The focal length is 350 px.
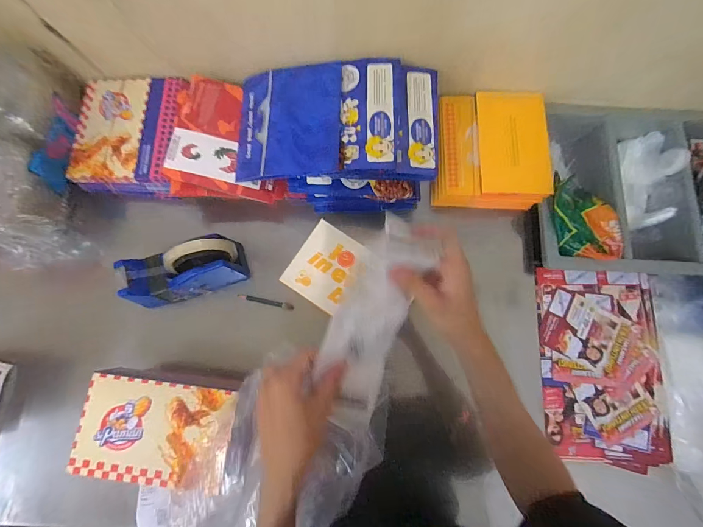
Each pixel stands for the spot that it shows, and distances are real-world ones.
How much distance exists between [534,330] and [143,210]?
2.356 feet

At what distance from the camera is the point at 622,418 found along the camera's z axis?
1.730 ft

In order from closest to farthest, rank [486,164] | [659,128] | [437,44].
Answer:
[437,44] → [486,164] → [659,128]

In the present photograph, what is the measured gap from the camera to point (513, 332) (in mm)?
543

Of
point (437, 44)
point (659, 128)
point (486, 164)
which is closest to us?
point (437, 44)

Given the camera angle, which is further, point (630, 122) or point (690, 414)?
point (630, 122)

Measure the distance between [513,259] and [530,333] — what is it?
118 millimetres

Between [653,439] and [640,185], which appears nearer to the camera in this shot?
[653,439]

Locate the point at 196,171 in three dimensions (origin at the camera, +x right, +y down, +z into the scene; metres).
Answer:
(-0.224, -0.133, 0.504)

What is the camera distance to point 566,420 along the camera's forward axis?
533mm

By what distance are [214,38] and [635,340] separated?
2.577 ft

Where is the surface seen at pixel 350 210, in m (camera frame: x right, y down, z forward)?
(-0.001, -0.084, 0.553)

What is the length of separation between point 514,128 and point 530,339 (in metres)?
0.329

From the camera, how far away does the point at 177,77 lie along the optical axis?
1.812 ft

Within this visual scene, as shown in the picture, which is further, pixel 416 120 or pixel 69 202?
pixel 69 202

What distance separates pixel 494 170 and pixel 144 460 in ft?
1.962

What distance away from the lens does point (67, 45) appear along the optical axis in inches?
20.17

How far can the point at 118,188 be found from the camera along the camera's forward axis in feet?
1.799

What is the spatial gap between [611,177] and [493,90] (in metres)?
0.238

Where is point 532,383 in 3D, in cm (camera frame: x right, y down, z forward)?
(27.5, 18.3, 52.9)

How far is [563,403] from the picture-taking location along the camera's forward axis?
537 mm

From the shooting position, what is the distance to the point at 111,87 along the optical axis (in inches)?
22.02

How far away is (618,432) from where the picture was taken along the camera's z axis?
0.524m
